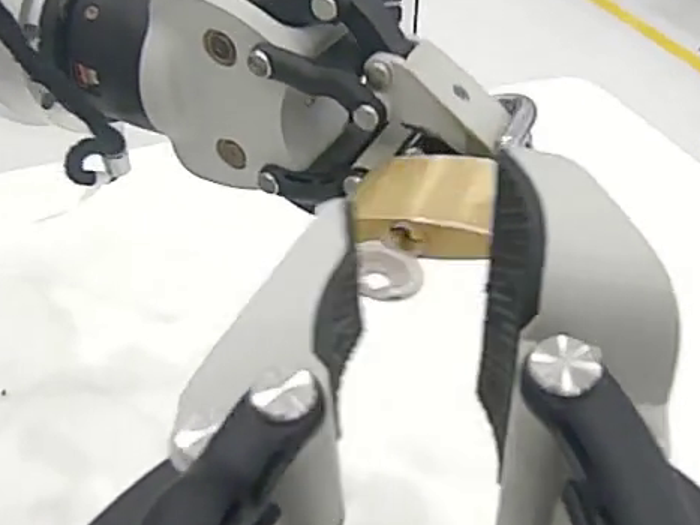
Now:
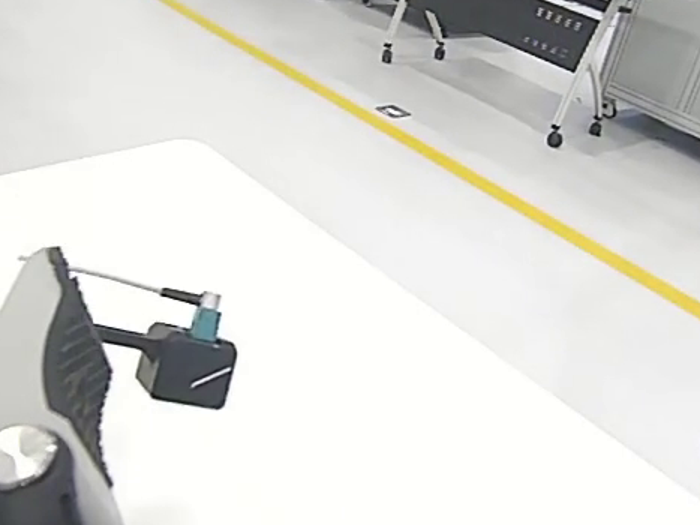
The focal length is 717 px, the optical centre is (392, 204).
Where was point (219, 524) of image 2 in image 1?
out of view
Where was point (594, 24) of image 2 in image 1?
out of view
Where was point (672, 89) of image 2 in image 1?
out of view
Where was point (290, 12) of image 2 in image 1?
out of view
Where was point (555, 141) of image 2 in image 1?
out of view
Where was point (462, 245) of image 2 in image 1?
out of view
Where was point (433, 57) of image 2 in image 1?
out of view
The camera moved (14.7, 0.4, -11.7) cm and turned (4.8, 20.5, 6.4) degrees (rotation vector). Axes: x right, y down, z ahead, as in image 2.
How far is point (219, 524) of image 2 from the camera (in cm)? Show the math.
Match in image 1: out of view, so can't triangulate
Depth ≈ 42.9 cm
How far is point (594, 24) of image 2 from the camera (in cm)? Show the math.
Match in image 1: out of view, so can't triangulate
Depth ≈ 312.9 cm
